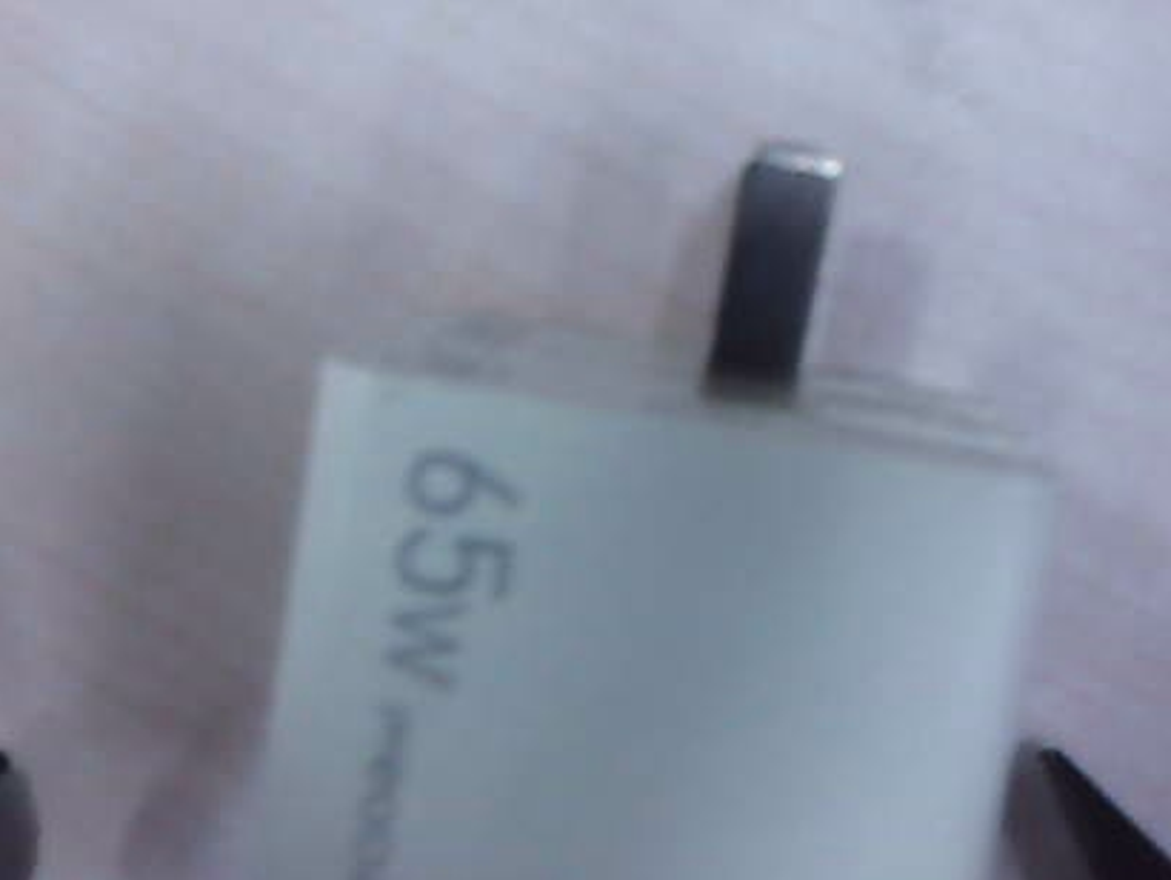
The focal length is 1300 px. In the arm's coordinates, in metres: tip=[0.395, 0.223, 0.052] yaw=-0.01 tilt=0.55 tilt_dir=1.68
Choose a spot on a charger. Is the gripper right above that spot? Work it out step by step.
Charger: pixel (664, 672)
Going straight down, the gripper lands at: (526, 773)
Offset right in the picture ≈ 0.012 m
Offset up in the picture ≈ 0.016 m
Picture right, in the arm's axes = (cos(yaw), sin(yaw)) = (cos(-0.01), sin(-0.01)) = (1.000, -0.010)
Picture up, in the arm's axes = (-sin(yaw), cos(yaw)) = (0.010, 1.000)
Move = offset right * picture right + offset up * picture up = 0.012 * (1.000, -0.010) + 0.016 * (0.010, 1.000) = (0.012, 0.016) m
New position = tip + move = (0.395, 0.223) + (0.012, 0.016) = (0.407, 0.239) m
Length of the move = sqrt(0.012^2 + 0.016^2) = 0.02000 m
Lined up (within 0.02 m)? 0.02000 >= 0.02, so no
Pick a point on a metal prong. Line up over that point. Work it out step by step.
Metal prong: pixel (775, 261)
Going straight down, the gripper lands at: (526, 773)
Offset right in the picture ≈ 0.018 m
Offset up in the picture ≈ 0.038 m
Picture right, in the arm's axes = (cos(yaw), sin(yaw)) = (cos(-0.01), sin(-0.01)) = (1.000, -0.010)
Picture up, in the arm's axes = (-sin(yaw), cos(yaw)) = (0.010, 1.000)
Move = offset right * picture right + offset up * picture up = 0.018 * (1.000, -0.010) + 0.038 * (0.010, 1.000) = (0.018, 0.038) m
New position = tip + move = (0.395, 0.223) + (0.018, 0.038) = (0.413, 0.261) m
Length of the move = sqrt(0.018^2 + 0.038^2) = 0.042 m
Lined up already (within 0.02 m)? 0.042 >= 0.02, so no
